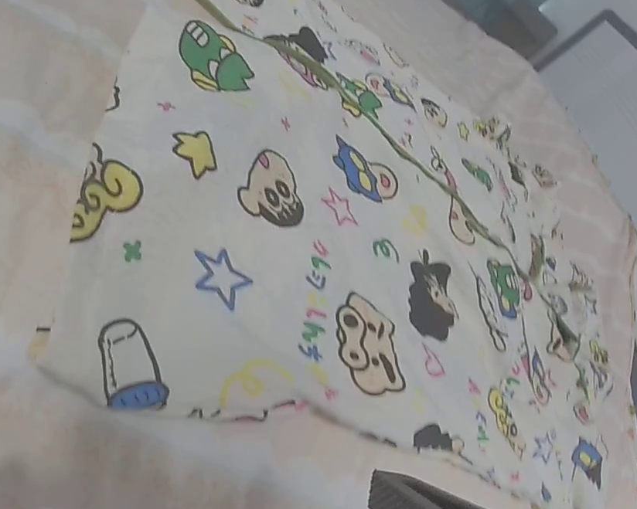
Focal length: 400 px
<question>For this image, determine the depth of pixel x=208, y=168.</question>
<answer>Approximately 15.7cm</answer>
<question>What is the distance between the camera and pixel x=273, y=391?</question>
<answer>Approximately 14.7cm</answer>
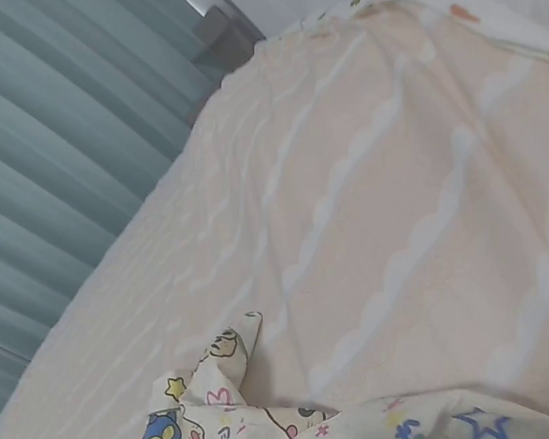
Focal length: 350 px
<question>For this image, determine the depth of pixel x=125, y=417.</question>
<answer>Approximately 36.7cm</answer>
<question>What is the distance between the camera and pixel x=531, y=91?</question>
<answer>Approximately 18.7cm</answer>
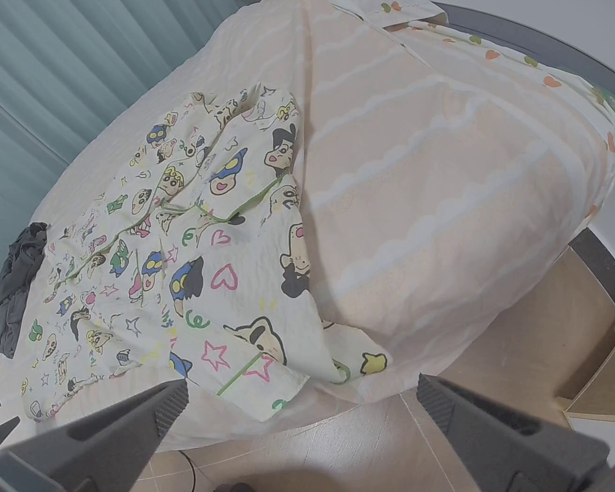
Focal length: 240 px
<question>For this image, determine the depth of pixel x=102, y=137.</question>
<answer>Approximately 90.7cm</answer>
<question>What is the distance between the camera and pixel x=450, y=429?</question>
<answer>Approximately 6.4cm</answer>
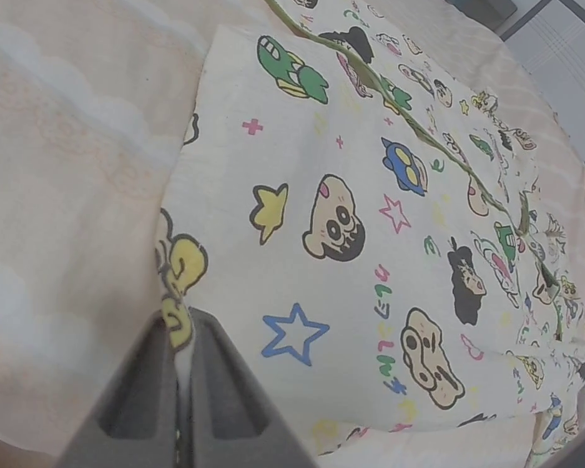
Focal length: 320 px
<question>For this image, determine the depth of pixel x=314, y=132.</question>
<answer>Approximately 16.1cm</answer>
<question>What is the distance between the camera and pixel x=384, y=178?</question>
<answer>Approximately 20.0cm</answer>
